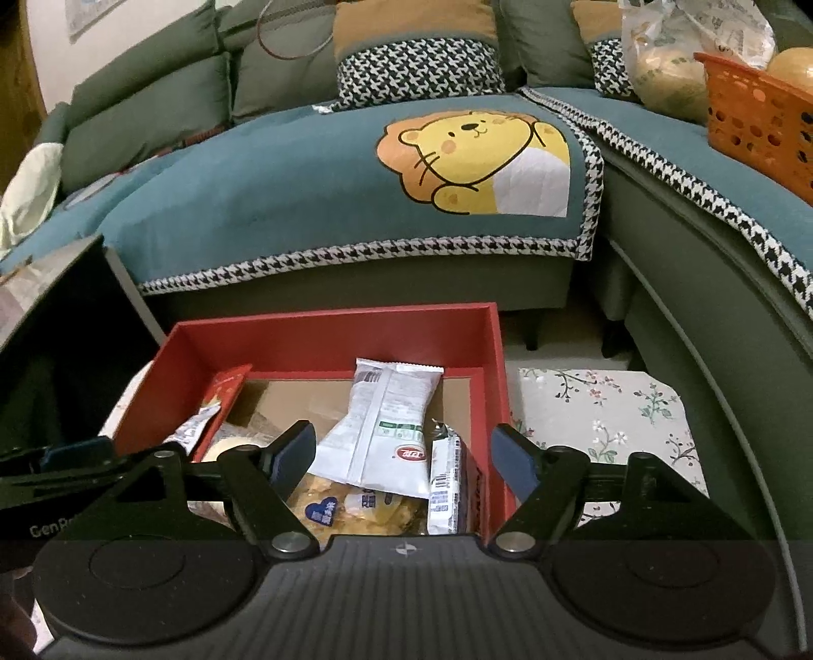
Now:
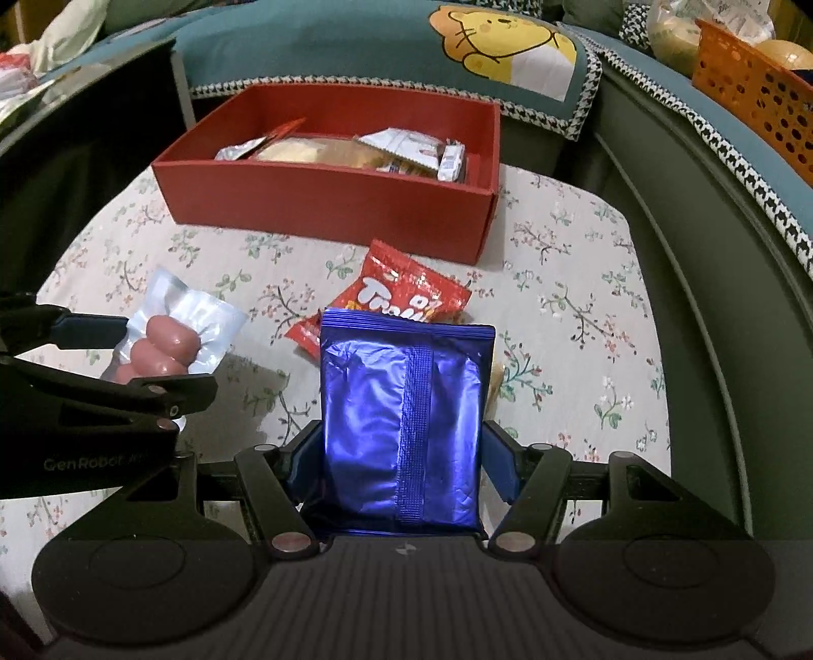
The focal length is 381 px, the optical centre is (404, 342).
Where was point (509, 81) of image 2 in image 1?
[496, 210]
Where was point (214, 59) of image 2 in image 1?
[150, 250]
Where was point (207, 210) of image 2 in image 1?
hidden
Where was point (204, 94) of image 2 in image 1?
[154, 291]
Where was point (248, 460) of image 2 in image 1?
on the gripper
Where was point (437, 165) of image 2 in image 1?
[428, 480]
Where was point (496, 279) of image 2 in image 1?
hidden
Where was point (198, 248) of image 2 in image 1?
hidden
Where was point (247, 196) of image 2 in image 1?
hidden
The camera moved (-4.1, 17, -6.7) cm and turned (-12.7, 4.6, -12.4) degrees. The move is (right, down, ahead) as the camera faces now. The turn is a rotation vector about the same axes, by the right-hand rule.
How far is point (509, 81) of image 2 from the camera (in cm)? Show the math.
Match in image 1: (496, 210)
Lens distortion: too large to triangulate
Depth by eye ≈ 45.7 cm
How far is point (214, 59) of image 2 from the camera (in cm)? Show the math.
Match in image 1: (150, 250)
Lens distortion: too large to triangulate
Depth by eye ≈ 44.9 cm
